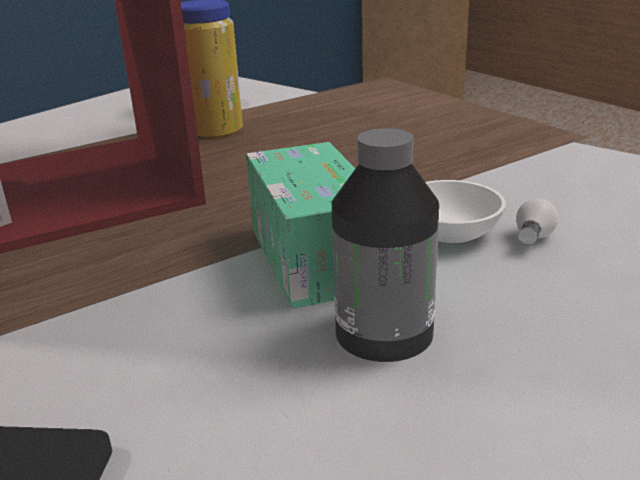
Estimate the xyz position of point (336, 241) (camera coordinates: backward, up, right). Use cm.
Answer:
(-38.7, -0.1, 0.9)

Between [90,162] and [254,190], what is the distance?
0.830 feet

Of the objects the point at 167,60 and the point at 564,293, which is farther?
the point at 167,60

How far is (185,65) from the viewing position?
553 millimetres

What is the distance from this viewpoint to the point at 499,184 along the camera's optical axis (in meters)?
0.626

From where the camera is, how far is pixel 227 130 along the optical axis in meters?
0.759

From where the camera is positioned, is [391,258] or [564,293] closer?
[391,258]

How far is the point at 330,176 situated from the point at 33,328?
22.1 centimetres

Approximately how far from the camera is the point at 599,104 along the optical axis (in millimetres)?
3626

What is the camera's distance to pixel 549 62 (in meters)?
3.851

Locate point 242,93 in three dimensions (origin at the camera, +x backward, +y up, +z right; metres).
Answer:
(-0.930, 0.197, -0.104)

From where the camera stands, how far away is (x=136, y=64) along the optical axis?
2.209ft

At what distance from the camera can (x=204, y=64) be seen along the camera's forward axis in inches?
28.34

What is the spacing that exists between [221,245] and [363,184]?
0.658 ft

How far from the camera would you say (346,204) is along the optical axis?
1.227ft

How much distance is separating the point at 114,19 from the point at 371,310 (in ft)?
10.302

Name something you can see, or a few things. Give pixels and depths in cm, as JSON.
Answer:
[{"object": "bowl", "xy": [466, 208], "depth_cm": 56.1}, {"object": "box", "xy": [297, 216], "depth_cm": 42.7}]

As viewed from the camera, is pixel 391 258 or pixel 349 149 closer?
pixel 391 258
